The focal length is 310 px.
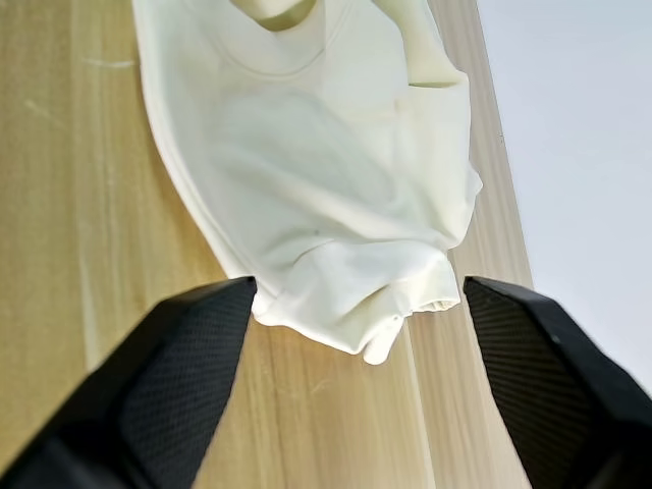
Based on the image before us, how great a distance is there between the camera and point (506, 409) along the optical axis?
0.250 ft

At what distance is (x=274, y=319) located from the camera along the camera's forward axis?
0.162m

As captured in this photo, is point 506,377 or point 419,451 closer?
point 506,377

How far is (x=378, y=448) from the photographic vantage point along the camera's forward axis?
0.232 metres

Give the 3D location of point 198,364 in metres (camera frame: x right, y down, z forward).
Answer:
(-0.029, 0.022, 0.068)

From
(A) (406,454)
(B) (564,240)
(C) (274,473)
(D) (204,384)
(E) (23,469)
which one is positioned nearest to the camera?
(E) (23,469)

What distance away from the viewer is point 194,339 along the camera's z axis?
0.065m

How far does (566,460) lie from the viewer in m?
0.057

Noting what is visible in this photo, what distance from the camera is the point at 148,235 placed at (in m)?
0.138

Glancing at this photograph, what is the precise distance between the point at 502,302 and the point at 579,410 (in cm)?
2.7

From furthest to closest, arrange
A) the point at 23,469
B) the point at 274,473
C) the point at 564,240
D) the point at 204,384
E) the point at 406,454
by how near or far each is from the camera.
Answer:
the point at 564,240, the point at 406,454, the point at 274,473, the point at 204,384, the point at 23,469

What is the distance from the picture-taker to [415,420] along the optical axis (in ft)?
0.889

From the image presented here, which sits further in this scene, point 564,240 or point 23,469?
point 564,240

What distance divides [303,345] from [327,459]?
0.239 feet

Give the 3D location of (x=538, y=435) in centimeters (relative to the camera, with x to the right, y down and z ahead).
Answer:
(4.3, 3.6, 6.5)

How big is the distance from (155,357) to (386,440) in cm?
23.3

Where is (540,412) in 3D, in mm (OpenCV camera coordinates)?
(43, 31, 63)

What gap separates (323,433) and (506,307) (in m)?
0.164

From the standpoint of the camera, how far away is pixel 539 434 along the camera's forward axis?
0.211 feet

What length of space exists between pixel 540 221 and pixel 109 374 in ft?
2.169

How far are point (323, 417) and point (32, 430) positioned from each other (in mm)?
142

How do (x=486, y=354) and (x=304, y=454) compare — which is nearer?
(x=486, y=354)

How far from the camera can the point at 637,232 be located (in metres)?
0.483
